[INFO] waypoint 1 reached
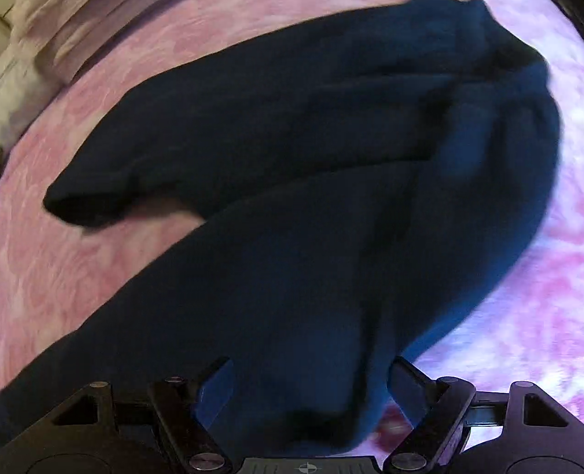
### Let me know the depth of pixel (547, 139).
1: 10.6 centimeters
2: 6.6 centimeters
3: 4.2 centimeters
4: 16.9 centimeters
4

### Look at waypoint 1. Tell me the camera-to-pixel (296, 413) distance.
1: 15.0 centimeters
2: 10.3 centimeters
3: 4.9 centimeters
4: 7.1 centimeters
1

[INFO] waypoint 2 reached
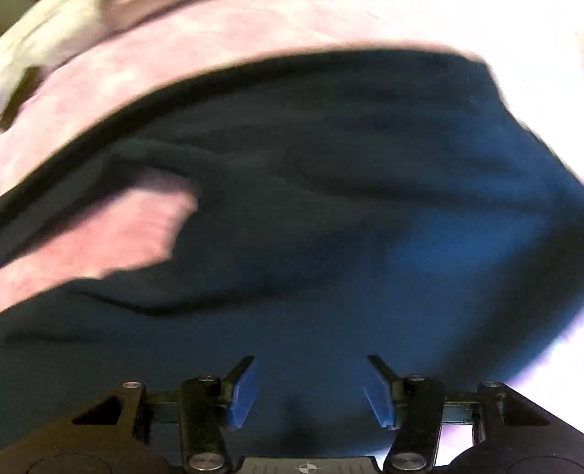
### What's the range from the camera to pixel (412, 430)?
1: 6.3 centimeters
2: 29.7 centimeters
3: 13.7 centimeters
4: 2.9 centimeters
1

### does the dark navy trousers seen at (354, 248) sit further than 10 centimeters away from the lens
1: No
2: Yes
2

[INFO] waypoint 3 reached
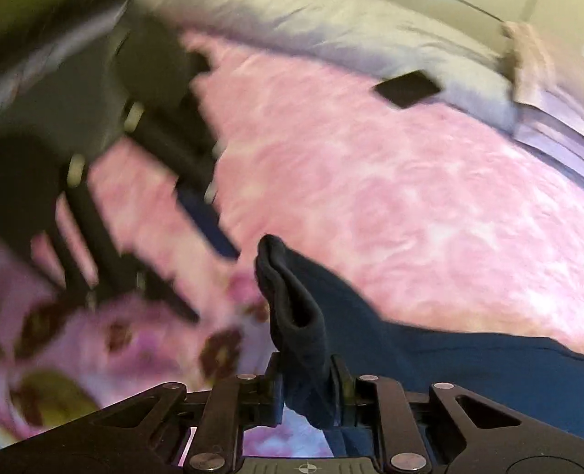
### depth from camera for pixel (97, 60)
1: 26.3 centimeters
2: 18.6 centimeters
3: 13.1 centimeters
3

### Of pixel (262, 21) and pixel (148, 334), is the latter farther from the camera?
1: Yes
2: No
2

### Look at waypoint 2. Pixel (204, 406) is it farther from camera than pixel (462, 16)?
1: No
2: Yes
1

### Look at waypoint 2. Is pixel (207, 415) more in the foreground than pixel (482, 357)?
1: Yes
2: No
1

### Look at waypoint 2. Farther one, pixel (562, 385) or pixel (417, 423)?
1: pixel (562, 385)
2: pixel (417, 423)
1

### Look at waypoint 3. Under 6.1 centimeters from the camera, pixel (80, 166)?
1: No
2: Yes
1

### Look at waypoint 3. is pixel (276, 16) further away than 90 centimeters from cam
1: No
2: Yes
1

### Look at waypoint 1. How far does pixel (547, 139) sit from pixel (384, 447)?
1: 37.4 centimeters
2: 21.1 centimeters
2

